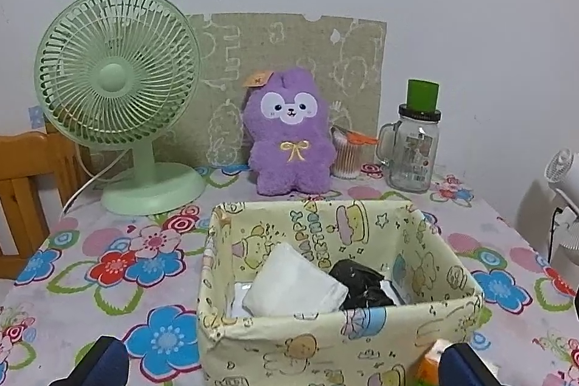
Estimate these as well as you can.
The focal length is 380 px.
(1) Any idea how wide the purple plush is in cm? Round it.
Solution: 12
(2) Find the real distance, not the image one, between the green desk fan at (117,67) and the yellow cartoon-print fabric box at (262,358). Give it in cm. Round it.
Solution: 36
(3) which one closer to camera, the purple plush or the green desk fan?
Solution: green desk fan
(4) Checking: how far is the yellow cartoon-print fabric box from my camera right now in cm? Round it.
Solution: 23
